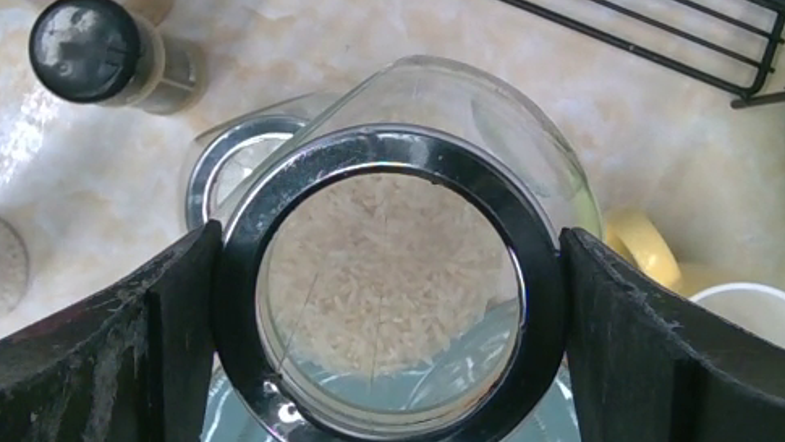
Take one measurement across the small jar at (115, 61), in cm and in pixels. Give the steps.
Actual size ~ 3.7 cm
Endpoints: (109, 105), (123, 6)
Size in the image = sqrt((123 - 109)**2 + (105 - 6)**2) = 100 px
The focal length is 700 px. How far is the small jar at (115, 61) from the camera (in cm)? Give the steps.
Distance from the camera = focal length * actual size / size in the image = 700 * 3.7 / 100 = 25.9 cm
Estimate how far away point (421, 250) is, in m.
0.129
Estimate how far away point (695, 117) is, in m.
0.368
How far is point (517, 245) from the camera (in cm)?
12.6
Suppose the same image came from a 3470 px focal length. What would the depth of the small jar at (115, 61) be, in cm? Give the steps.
Distance from the camera = focal length * actual size / size in the image = 3470 * 3.7 / 100 = 128.4 cm
